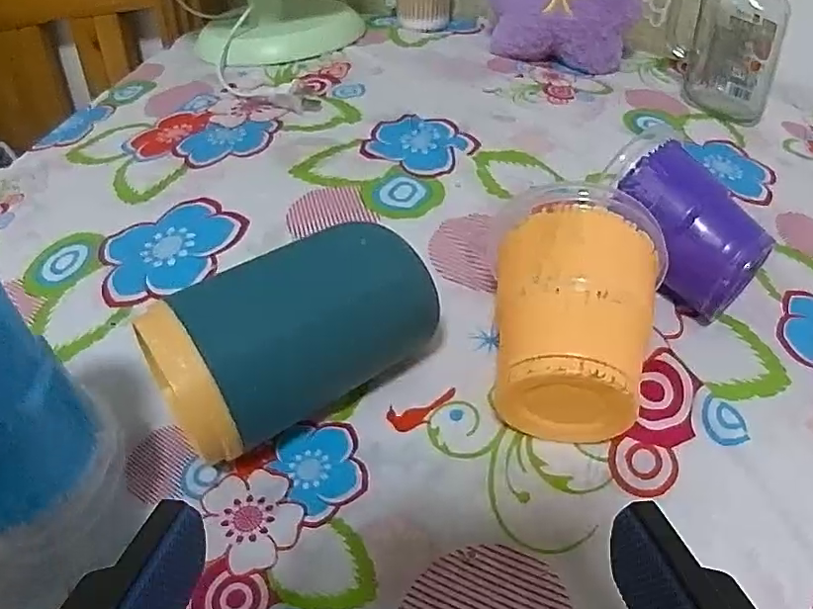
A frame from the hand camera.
Input: One person says the blue cup @ <7, 436> is left of the purple cup @ <716, 244> in the camera view; another says right. Which word did the mistaken person use: right or left?
Output: right
Input: If the blue cup @ <7, 436> is the target, which direction of camera turn would worsen the aim, left or right?
Output: right
Input: Calling sorted(objects, key=lambda o: o.y) on pixel coordinates with y pointing down, which is first, the orange cup @ <579, 271> or the blue cup @ <7, 436>?
Output: the orange cup
Input: Ignoring the half of the frame that the purple cup @ <716, 244> is missing from, which half remains to look at, right or left?
Output: right
Input: Would a camera move just long enough to touch the purple cup @ <716, 244> be too short to touch the blue cup @ <7, 436>?
Output: no
